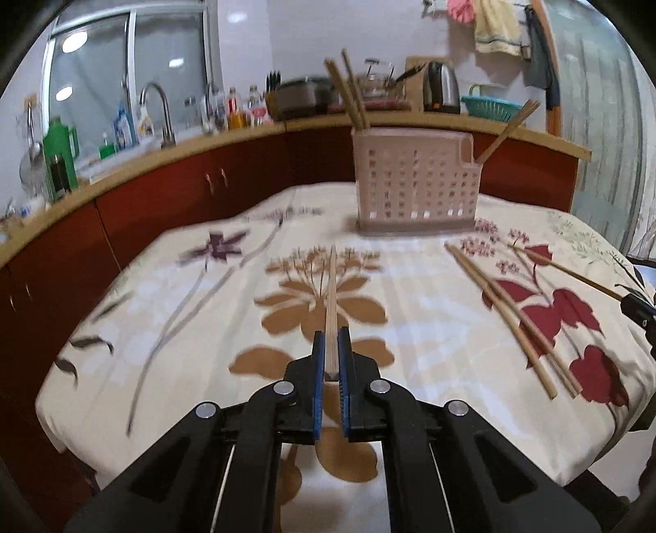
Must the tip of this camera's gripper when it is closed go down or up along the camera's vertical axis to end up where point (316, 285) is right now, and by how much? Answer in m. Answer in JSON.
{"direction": "up", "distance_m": 0.024}

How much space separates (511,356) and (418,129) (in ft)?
2.418

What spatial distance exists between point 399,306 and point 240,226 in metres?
0.331

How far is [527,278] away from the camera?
0.238 metres

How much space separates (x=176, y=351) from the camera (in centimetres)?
20.1

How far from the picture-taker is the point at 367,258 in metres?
0.306

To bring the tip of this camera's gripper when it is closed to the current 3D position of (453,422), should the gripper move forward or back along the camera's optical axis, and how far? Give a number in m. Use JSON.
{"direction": "back", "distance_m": 0.077}

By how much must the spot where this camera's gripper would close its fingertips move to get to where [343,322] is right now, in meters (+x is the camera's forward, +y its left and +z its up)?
(0.090, -0.013, -0.007)

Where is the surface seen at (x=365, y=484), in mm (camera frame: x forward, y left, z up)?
(107, -21, -120)

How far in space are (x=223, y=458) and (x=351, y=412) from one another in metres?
0.040

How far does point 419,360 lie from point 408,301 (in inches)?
2.79

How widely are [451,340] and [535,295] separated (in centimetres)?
13.7

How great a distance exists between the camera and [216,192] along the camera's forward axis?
75.3 centimetres

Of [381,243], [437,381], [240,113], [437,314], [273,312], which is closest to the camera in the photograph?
[437,381]

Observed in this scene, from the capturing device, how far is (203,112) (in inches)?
41.25

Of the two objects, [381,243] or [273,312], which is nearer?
[273,312]

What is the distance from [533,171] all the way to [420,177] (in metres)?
0.571

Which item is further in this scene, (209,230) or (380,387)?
(209,230)

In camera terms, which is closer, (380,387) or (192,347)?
(380,387)

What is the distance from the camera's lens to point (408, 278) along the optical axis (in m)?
0.265

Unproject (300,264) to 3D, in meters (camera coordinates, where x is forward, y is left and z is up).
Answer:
(0.308, 0.036, 0.014)

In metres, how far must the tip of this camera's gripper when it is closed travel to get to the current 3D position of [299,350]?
0.077

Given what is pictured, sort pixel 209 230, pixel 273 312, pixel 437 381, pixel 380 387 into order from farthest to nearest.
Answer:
pixel 209 230 > pixel 273 312 > pixel 437 381 > pixel 380 387

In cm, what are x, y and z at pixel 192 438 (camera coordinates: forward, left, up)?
(4.7, 3.5, -4.2)

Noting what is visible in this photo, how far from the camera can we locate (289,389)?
72 millimetres

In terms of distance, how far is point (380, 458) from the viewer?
0.396ft

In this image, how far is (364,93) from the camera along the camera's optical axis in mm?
842
